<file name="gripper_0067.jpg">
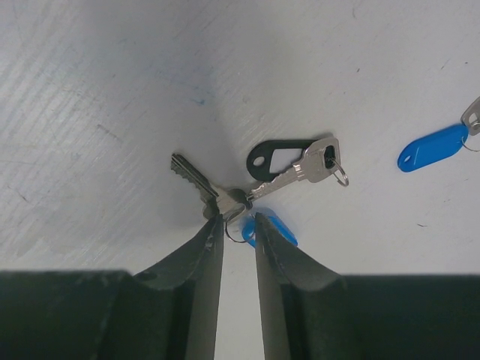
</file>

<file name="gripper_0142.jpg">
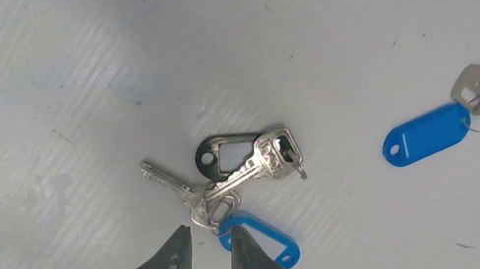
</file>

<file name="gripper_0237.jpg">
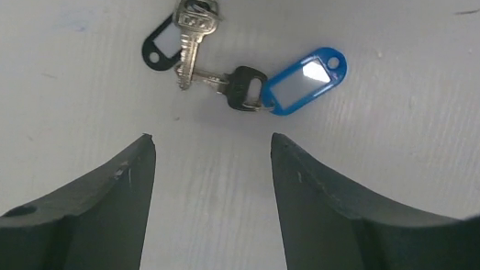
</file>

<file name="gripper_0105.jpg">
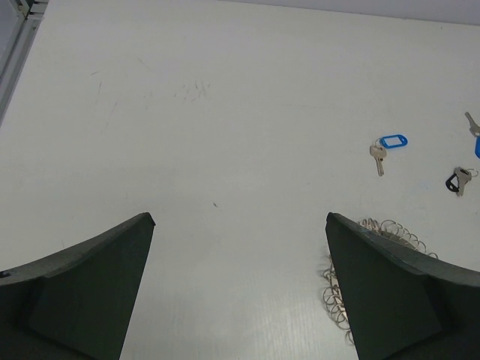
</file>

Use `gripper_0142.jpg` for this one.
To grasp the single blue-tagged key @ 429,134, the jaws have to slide right.
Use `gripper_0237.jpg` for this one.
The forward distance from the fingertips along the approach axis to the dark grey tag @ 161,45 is 7 centimetres.
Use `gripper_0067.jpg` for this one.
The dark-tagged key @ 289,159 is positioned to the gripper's right.
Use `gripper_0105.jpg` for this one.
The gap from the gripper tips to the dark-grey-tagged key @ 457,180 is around 45 centimetres.
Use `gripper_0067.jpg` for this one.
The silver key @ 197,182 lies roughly 3 centimetres from the fingertips.
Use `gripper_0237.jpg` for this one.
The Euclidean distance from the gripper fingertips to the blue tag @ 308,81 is 7 centimetres.
